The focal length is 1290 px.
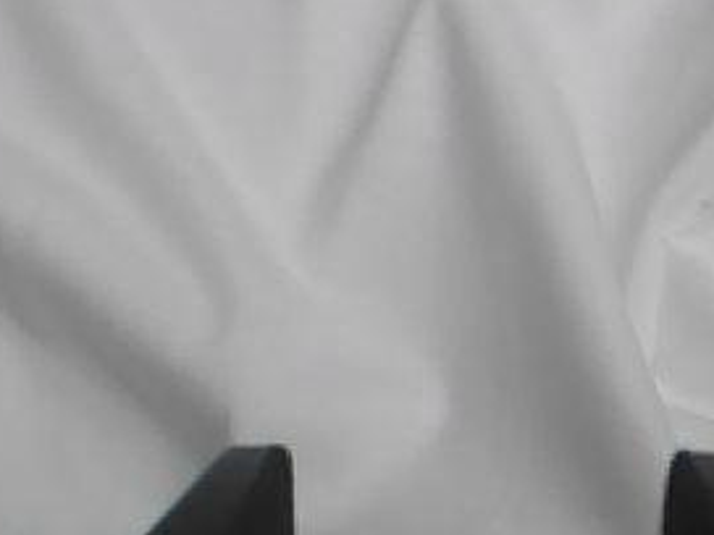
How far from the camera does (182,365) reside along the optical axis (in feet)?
0.922

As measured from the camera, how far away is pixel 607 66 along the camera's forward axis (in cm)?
28.1

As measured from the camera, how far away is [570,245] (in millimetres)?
273

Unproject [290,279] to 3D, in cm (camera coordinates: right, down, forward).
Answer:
(-1.4, 0.2, 28.2)

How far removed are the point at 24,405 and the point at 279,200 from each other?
0.226ft

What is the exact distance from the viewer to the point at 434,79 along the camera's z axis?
286mm

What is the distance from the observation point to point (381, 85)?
28.9 centimetres

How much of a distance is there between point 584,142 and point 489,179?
2.2cm

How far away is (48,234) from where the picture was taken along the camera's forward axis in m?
0.292

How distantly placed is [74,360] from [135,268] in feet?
0.076

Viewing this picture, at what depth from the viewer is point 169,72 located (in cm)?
29.7

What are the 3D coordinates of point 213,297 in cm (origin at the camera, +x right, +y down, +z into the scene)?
(-3.1, 0.6, 28.3)

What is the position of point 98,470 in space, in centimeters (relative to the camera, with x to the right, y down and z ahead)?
(-5.4, 4.2, 28.0)

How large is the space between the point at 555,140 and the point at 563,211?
16 millimetres

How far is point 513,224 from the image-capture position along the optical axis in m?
0.276

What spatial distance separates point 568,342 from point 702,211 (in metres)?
0.040

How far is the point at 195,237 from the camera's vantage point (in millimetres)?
287
